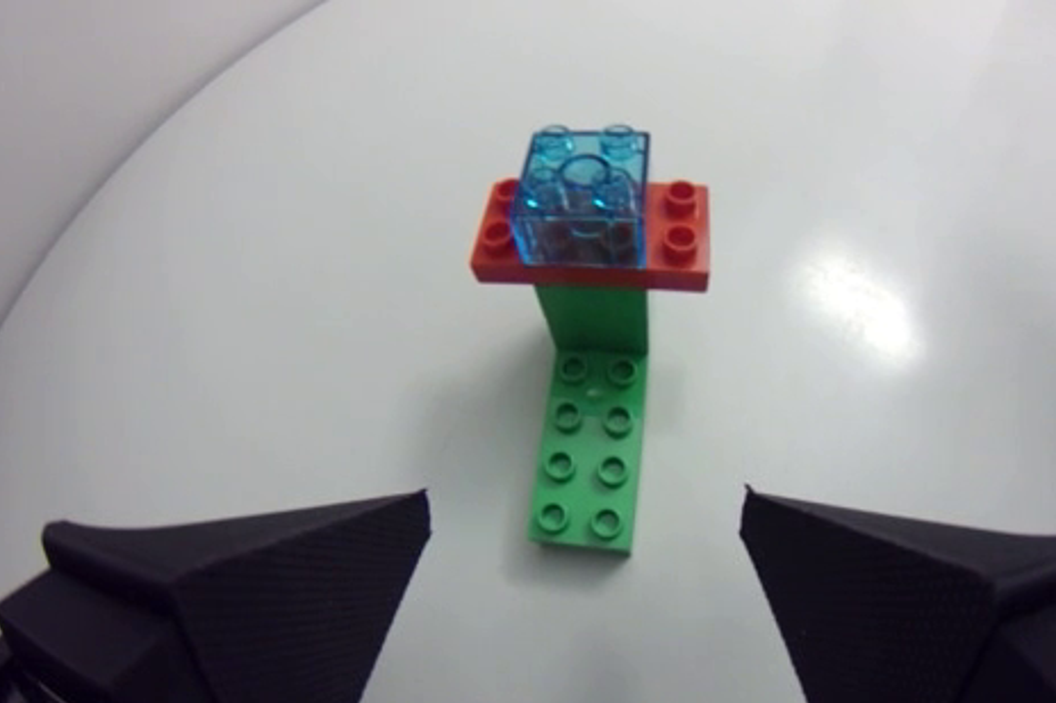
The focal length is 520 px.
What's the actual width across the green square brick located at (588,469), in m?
0.030 metres
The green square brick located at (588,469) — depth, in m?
0.157 metres
